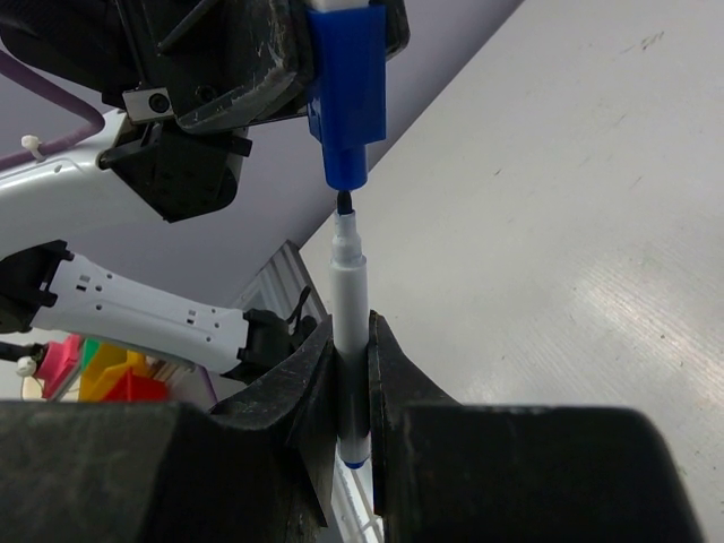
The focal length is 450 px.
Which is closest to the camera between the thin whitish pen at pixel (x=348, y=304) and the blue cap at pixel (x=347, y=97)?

the blue cap

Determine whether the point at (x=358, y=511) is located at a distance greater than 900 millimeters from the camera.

no

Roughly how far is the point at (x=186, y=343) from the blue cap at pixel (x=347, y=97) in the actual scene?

449 millimeters

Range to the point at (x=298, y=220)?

809 millimeters

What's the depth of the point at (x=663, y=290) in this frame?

385 millimeters

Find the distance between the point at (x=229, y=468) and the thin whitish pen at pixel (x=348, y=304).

68 millimeters

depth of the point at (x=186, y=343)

468 millimeters

